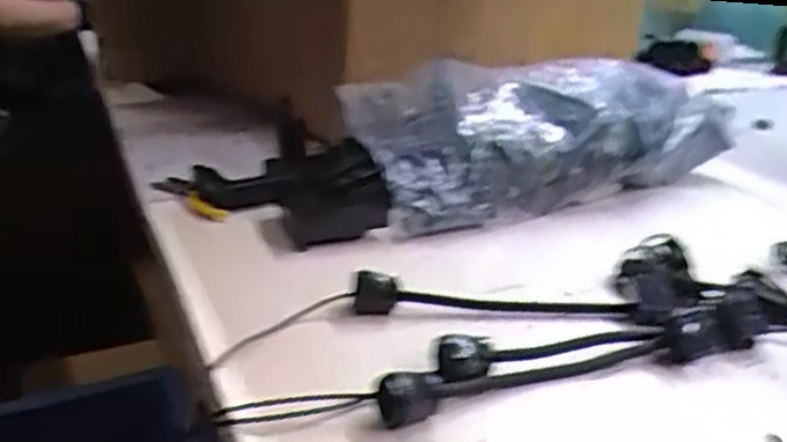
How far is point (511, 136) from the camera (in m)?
0.741
